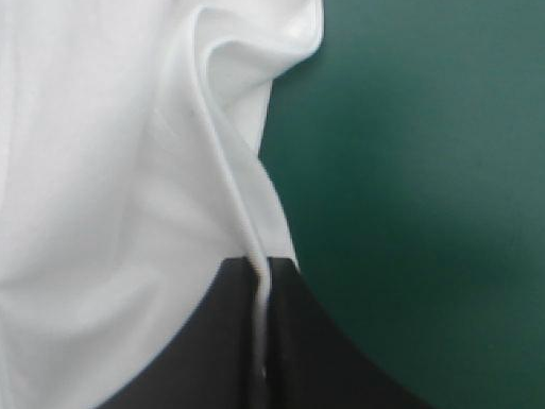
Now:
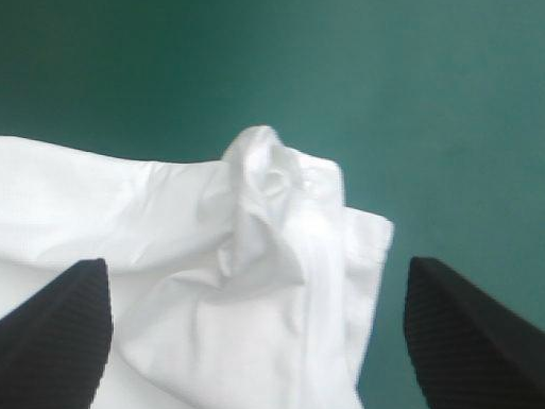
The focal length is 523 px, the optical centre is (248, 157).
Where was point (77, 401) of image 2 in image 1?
on the gripper
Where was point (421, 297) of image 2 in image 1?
on the gripper
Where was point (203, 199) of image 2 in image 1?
out of view
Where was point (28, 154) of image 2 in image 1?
out of view
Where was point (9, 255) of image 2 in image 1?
out of view
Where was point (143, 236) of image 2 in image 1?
out of view
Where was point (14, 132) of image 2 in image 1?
out of view
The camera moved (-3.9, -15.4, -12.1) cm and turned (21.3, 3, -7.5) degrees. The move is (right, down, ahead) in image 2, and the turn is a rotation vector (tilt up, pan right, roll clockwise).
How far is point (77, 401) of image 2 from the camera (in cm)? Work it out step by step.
Match in image 1: it moves with the camera, so can't triangulate
Estimated depth ≈ 10.3 cm
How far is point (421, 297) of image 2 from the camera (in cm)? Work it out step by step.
Match in image 1: it moves with the camera, so can't triangulate
Estimated depth ≈ 11.1 cm
